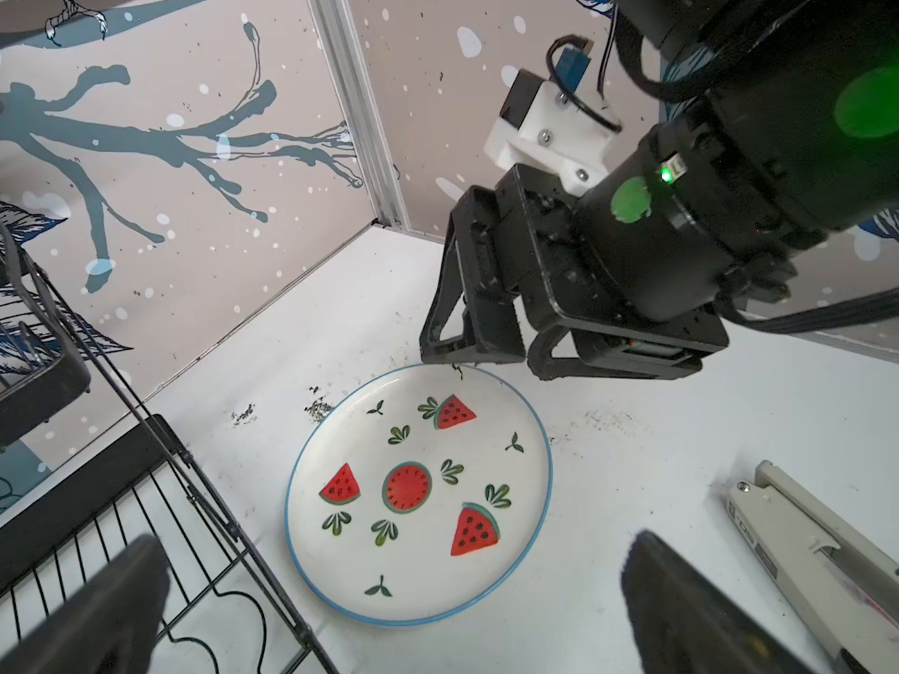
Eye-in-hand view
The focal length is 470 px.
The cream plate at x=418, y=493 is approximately 20 centimetres in width.
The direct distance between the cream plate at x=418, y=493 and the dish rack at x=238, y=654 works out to 15 centimetres.
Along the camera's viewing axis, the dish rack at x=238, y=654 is 30 centimetres out.
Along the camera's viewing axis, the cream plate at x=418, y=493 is 35 centimetres out.
